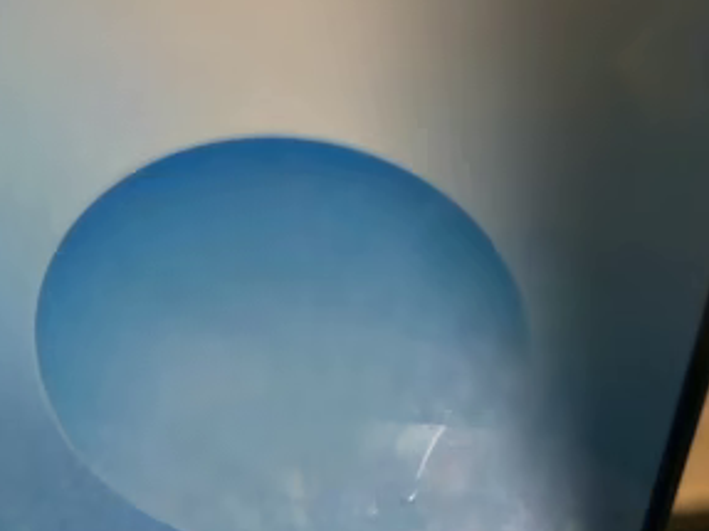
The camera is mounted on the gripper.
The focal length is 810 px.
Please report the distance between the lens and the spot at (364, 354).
7.0 centimeters

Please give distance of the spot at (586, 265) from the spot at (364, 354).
2.0 centimeters

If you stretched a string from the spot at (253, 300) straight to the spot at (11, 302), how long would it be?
2.1 centimeters

